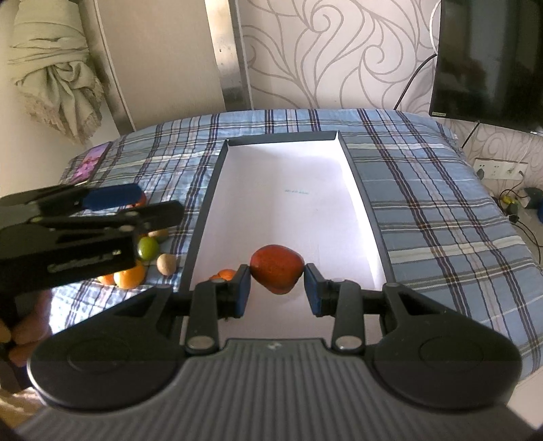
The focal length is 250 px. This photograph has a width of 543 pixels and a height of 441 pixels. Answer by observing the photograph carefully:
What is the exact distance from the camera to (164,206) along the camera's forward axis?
0.543 ft

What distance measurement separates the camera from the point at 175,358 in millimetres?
48

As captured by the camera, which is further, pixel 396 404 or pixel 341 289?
pixel 341 289

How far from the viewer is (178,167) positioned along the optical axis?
403 mm

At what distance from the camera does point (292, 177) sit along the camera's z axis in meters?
0.345

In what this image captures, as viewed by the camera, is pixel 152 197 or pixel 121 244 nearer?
pixel 121 244

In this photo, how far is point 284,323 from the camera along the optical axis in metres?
0.203

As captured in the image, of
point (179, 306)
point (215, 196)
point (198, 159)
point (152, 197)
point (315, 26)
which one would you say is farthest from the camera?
point (315, 26)

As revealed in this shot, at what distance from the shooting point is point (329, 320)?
0.660 ft

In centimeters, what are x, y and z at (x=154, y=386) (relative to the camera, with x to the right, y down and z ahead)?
(-2.5, 3.7, 3.9)

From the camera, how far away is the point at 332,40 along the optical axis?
1.575 ft

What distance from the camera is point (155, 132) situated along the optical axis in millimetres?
480

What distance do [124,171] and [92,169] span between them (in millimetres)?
111

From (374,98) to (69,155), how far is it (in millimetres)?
858

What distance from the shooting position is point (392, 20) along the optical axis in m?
0.419

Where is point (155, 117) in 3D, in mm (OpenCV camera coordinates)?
(-320, -247, 588)

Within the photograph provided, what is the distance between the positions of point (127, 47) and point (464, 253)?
76.2cm

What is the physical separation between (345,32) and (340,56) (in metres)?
0.065

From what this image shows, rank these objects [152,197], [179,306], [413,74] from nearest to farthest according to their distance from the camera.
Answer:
1. [179,306]
2. [152,197]
3. [413,74]

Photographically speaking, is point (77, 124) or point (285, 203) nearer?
point (285, 203)

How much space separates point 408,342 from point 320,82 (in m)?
0.624

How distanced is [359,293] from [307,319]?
0.454 feet

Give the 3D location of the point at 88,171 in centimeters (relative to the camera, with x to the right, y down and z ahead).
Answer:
(-41.3, -8.5, 43.8)
